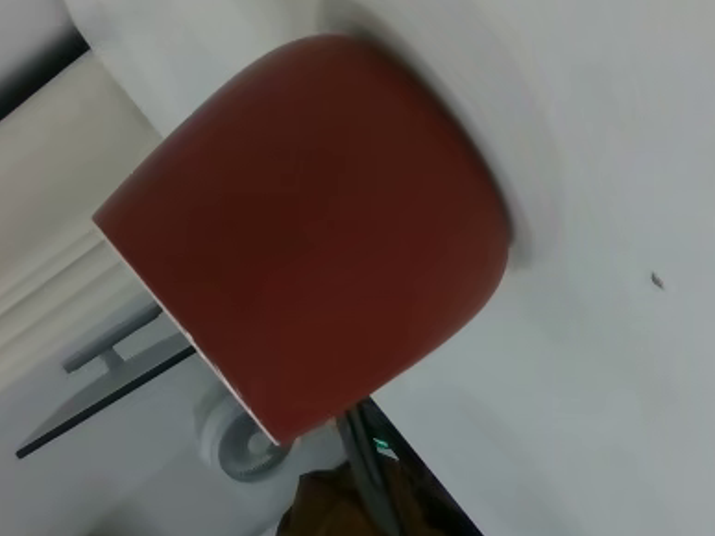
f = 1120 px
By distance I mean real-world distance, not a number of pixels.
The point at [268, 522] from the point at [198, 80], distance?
~275.2 cm.
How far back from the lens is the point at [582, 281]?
~29.1 cm.
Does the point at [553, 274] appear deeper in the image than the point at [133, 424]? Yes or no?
No.
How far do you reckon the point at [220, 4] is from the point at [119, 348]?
~201.7 cm.
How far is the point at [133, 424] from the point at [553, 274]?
~286.7 cm.
